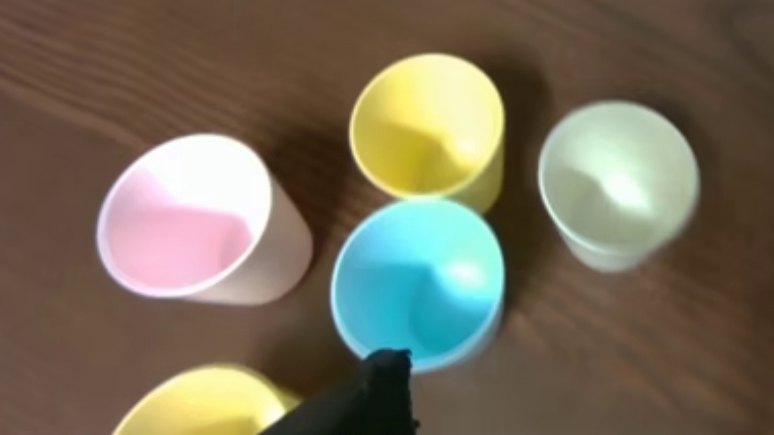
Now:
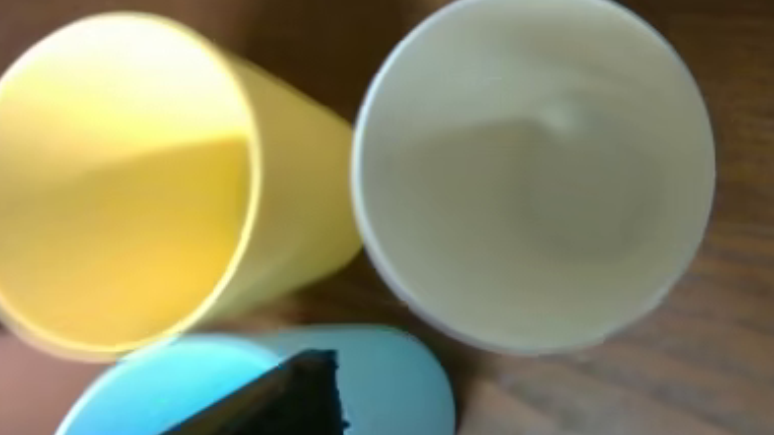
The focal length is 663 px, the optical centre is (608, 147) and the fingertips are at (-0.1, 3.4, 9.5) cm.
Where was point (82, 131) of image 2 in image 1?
[397, 107]
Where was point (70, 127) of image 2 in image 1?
[392, 102]
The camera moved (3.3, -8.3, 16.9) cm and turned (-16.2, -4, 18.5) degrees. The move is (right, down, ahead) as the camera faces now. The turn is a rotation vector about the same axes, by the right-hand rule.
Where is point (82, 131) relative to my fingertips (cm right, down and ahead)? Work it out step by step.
Same point in image 1: (397, 107)
Lens distortion: small
Without the rotation = (397, 107) rotated by (16.2, 4, -18.5) degrees = (406, -18)
Disparity in x = 406 - 82 = 324 px
Pixels from centre = 406 - 608 = -202 px
Depth = (focal length * move right - pixels from centre * move ahead) / disparity = (663 * 3.3 - (-202) * 16.9) / 324 = (2187.9 - (-3413.8)) / 324 = 5601.7 / 324 = 17.3 cm
Right of the camera: about -13.9 cm
Down from the camera: about -0.4 cm
From the fingertips = (right, down, depth) - fingertips = (-13.9, -0.4, 17.3) - (-0.1, 3.4, 9.5) = (-13.8, -3.8, 7.8) cm
Between the fingers? no
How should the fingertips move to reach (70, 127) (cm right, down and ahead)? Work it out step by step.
Same point in image 1: (392, 102)
Lens distortion: small
Without the rotation = (392, 102) rotated by (16.2, 4, -18.5) degrees = (399, -21)
Disparity in x = 399 - 70 = 329 px
Pixels from centre = 399 - 608 = -209 px
Depth = (focal length * move right - pixels from centre * move ahead) / disparity = (663 * 3.3 - (-209) * 16.9) / 329 = (2187.9 - (-3532.1)) / 329 = 5720 / 329 = 17.4 cm
Right of the camera: about -14.4 cm
Down from the camera: about -0.6 cm
From the fingertips = (right, down, depth) - fingertips = (-14.4, -0.6, 17.4) - (-0.1, 3.4, 9.5) = (-14.3, -4.0, 7.9) cm
Between the fingers? no
